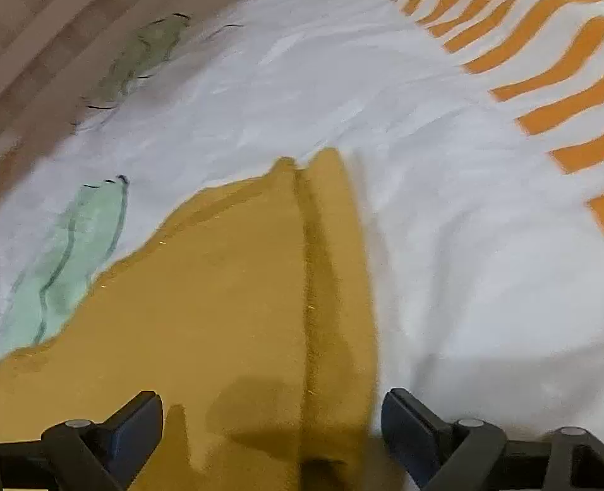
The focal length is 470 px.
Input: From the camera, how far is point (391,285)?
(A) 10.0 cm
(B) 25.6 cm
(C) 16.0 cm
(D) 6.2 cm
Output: (C) 16.0 cm
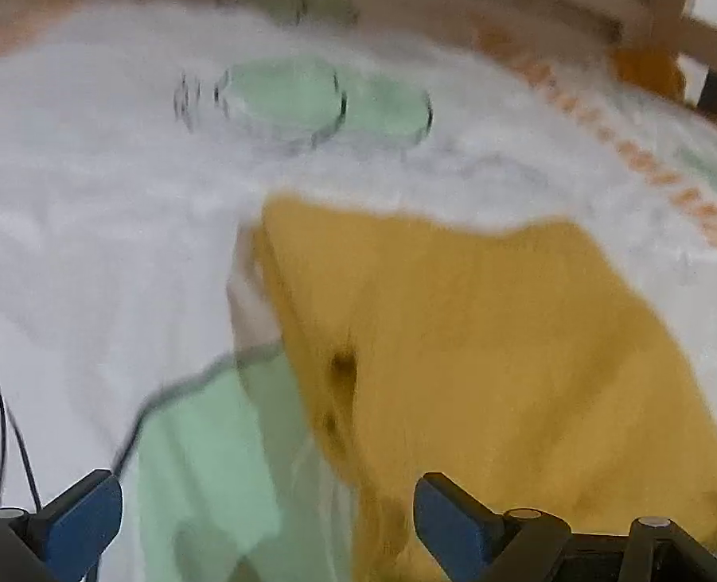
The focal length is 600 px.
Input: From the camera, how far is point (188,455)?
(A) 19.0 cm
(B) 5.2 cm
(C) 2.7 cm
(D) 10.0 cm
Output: (A) 19.0 cm
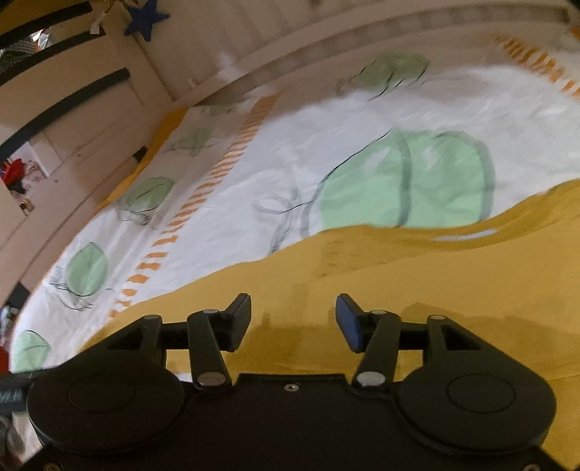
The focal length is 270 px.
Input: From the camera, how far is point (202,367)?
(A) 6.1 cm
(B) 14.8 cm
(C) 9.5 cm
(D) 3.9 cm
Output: (A) 6.1 cm
